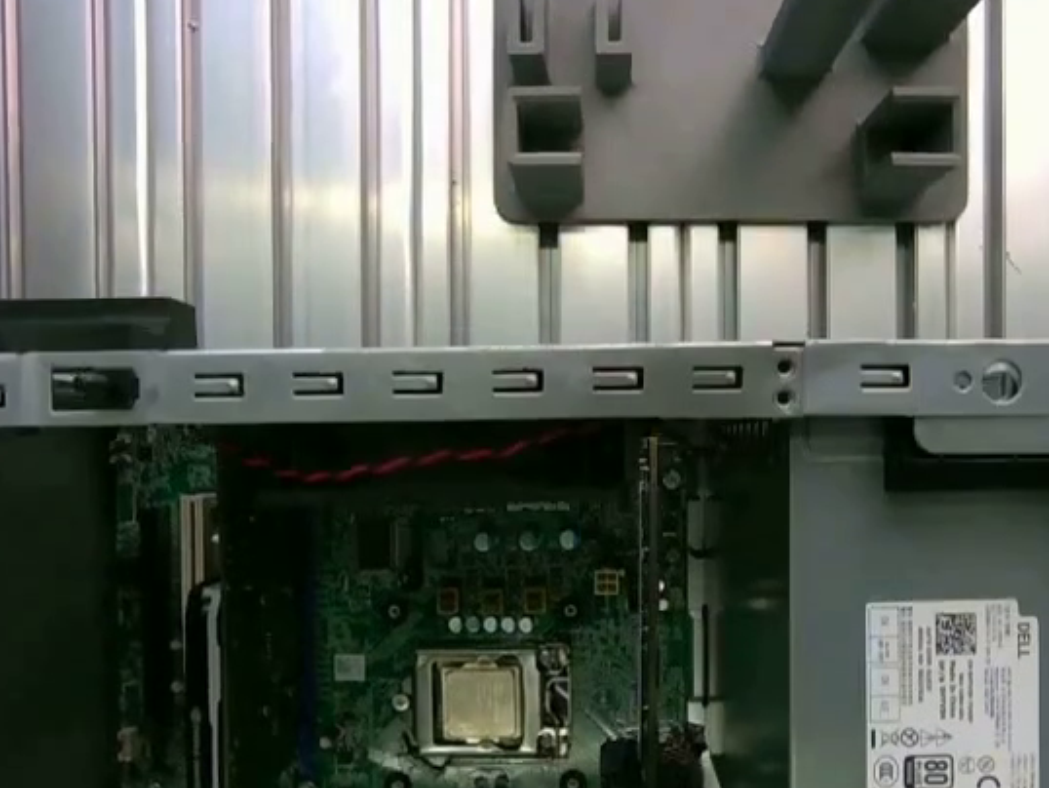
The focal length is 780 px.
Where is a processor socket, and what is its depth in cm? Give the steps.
Location: (476, 697)
Edges: (416, 702), (539, 702)
Apparent span = 539 - 416 = 123 px
Real span ≈ 5.2 cm
Distance from the camera = focal length · real span / apparent span = 780 · 5.2 / 123 = 33.0 cm
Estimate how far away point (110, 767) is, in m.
0.33
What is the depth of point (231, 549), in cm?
26.3
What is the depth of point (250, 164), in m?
0.34
